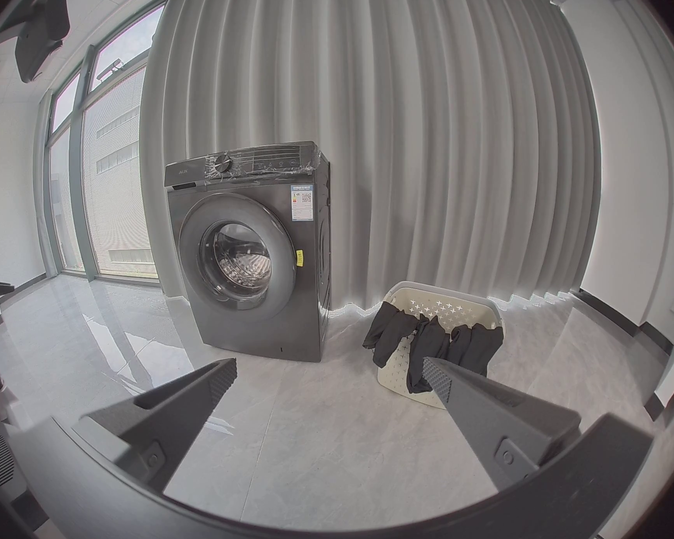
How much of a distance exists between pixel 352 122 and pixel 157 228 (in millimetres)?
1391

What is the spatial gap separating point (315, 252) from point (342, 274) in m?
0.527

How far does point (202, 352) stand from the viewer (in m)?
0.826

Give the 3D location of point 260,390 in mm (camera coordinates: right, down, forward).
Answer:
(-290, 468, 683)

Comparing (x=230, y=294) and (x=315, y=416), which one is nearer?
(x=315, y=416)

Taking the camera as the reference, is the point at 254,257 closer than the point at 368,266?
Yes

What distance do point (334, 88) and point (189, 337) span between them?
4.865 feet

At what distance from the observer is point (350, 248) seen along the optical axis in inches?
44.71

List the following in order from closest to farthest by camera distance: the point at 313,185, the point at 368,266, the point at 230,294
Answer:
the point at 313,185 < the point at 230,294 < the point at 368,266

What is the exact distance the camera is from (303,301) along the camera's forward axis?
0.706 m

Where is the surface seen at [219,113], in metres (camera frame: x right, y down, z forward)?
(-0.626, -0.833, 0.798)

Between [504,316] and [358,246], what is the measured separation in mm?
1066

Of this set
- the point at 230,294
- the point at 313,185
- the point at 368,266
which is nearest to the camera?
the point at 313,185

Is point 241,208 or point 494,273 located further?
point 494,273

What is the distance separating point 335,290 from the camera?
1149 millimetres

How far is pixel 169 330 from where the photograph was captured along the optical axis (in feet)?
3.055

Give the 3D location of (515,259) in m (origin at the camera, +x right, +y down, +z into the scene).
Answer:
(1.177, -0.054, 1.077)

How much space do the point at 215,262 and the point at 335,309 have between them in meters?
0.715

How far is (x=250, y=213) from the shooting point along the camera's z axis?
574mm

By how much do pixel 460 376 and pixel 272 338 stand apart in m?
0.805

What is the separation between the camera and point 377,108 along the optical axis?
31.14 inches

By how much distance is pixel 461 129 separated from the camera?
82.7 cm

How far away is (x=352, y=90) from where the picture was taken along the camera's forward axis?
0.796 m
